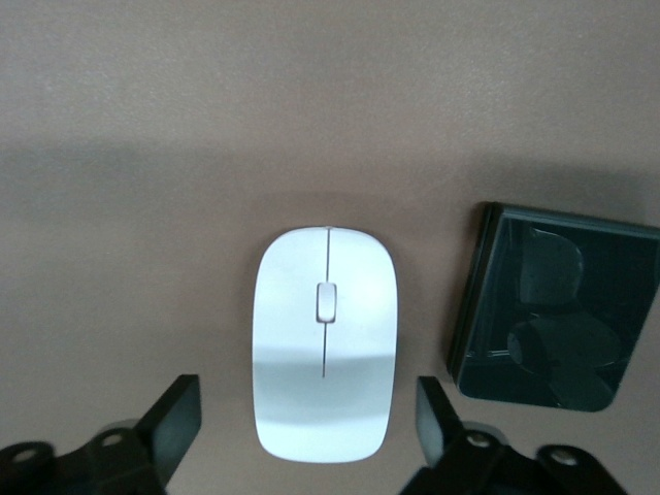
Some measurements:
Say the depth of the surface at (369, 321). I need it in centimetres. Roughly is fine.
15 centimetres or so.
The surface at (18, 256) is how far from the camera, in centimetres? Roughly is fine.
Depth: 17 centimetres.
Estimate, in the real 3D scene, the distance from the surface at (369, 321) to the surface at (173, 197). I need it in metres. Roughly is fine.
I get 0.09 metres.
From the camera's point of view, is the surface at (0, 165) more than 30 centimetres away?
No.
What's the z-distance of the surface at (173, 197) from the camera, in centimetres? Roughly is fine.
16 centimetres or so.
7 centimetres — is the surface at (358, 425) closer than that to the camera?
No.
